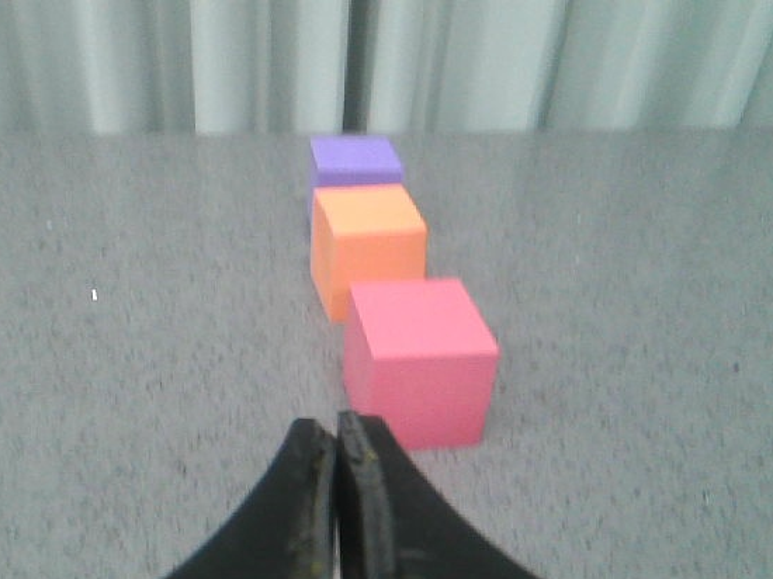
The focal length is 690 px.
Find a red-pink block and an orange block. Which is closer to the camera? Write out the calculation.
Red-pink block: pixel (422, 350), depth: about 31.4 cm
Orange block: pixel (368, 228), depth: about 40.8 cm
Depths: 31.4 < 40.8
Closer: red-pink block
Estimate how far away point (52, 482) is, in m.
0.316
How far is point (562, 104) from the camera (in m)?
0.773
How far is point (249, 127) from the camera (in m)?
0.708
